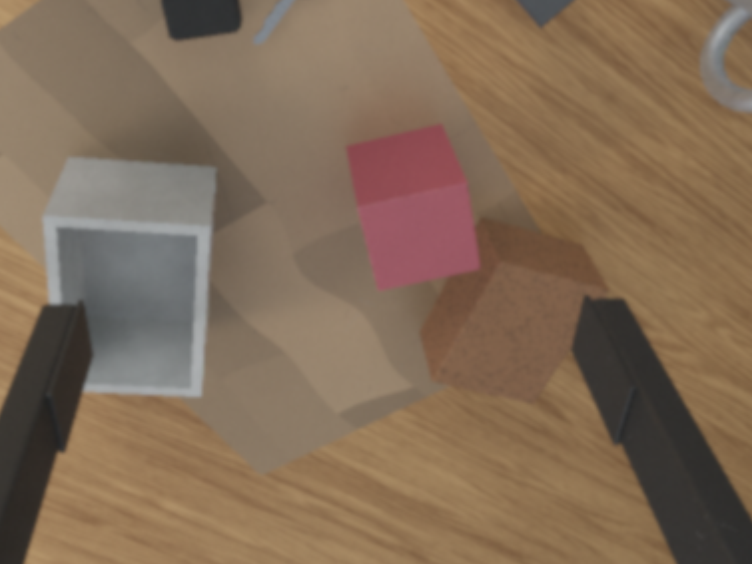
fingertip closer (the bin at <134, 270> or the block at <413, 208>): the block
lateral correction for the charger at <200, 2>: left: 0.048 m
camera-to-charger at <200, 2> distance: 0.358 m
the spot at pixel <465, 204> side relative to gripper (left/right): right
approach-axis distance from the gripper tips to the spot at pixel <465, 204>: 0.182 m
